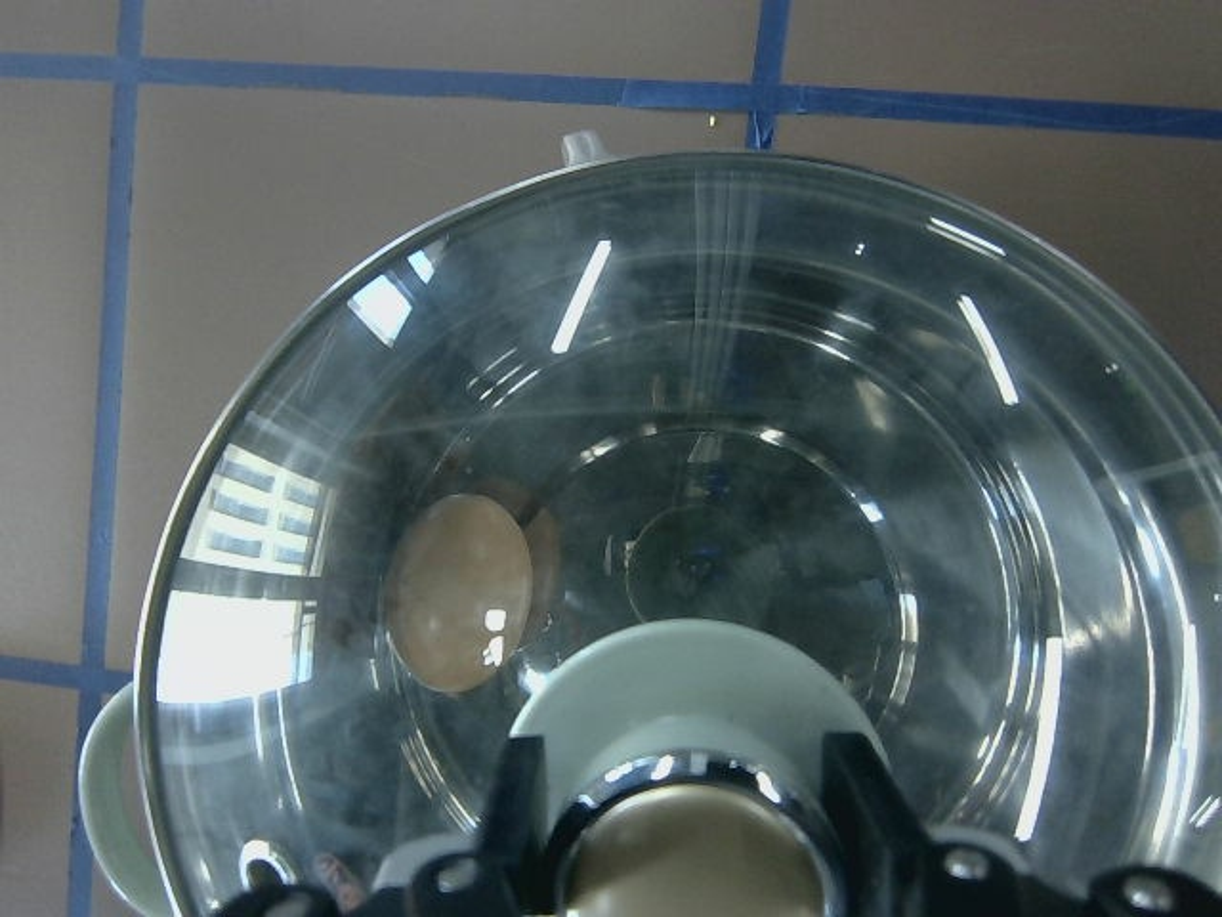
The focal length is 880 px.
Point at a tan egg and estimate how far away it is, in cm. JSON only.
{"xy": [455, 591], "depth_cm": 25.1}
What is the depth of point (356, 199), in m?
0.33
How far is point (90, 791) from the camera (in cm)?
21.7
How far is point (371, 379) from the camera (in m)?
0.20
